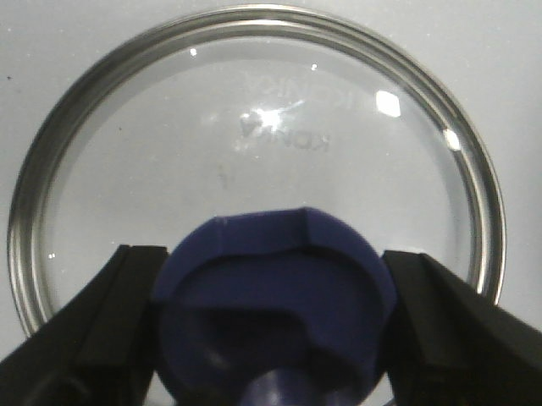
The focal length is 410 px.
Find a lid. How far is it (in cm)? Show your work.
Location: (234, 110)
Edge pixels: (20, 177), (482, 145)
Size in pixels = sqrt((482 - 20)**2 + (177 - 145)**2) = 463 px
Real size ~ 16.3 cm
Depth = focal length * real size / size in pixels = 410 * 16.3 / 463 = 14.4 cm
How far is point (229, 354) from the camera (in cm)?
8.4
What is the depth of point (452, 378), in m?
0.078
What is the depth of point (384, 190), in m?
0.161
